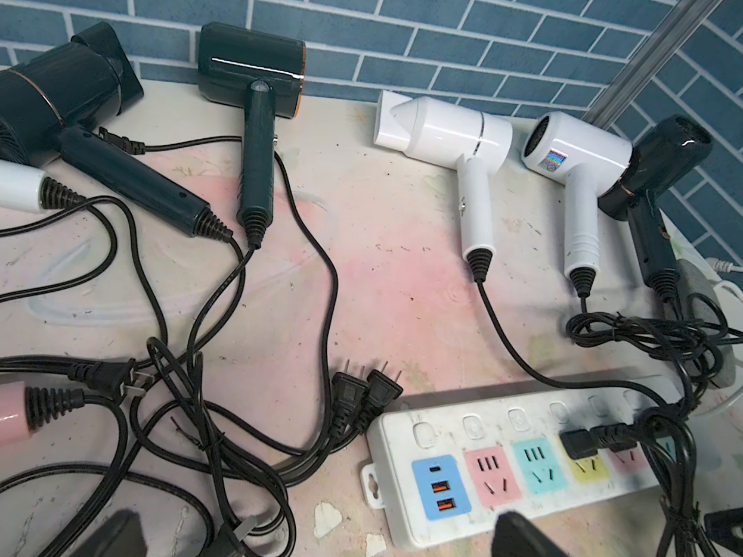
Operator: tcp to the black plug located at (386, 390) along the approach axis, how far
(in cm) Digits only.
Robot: 17.4
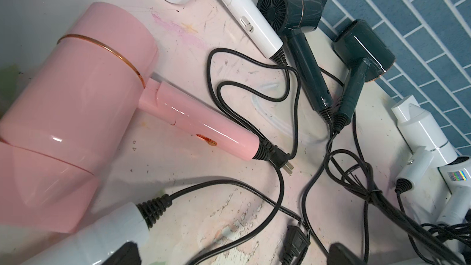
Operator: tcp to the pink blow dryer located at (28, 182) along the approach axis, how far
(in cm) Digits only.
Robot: 3.1
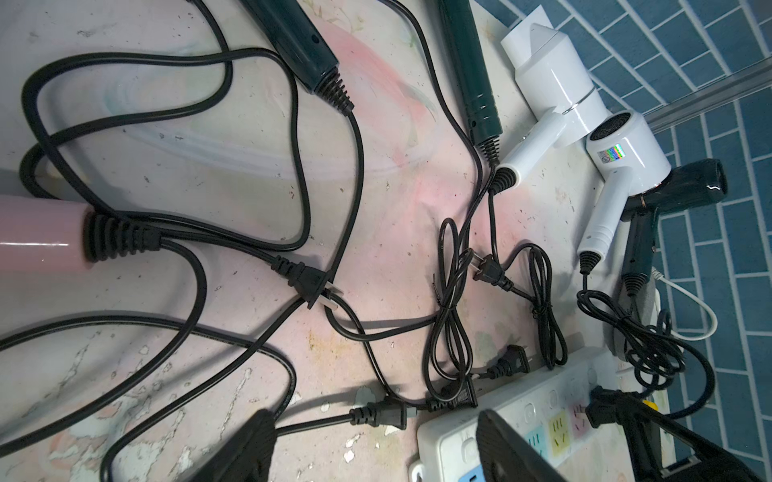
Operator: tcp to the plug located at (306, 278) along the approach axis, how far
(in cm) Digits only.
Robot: 9.7
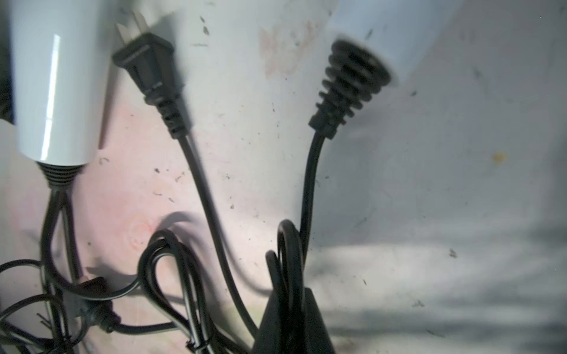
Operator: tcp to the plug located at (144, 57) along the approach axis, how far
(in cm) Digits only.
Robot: 5.1
